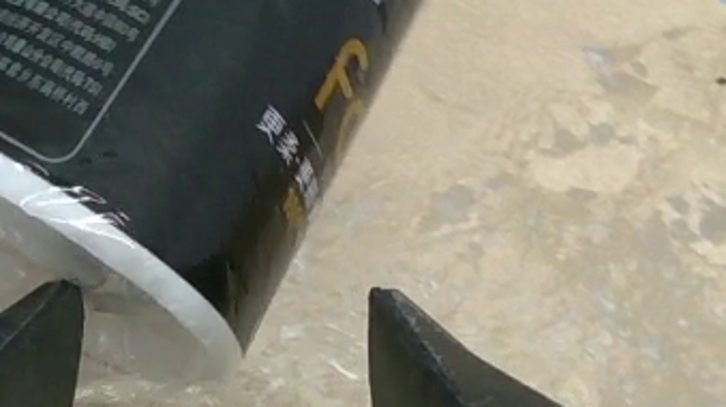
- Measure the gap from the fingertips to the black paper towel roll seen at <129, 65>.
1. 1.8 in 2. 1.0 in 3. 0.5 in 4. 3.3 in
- 1
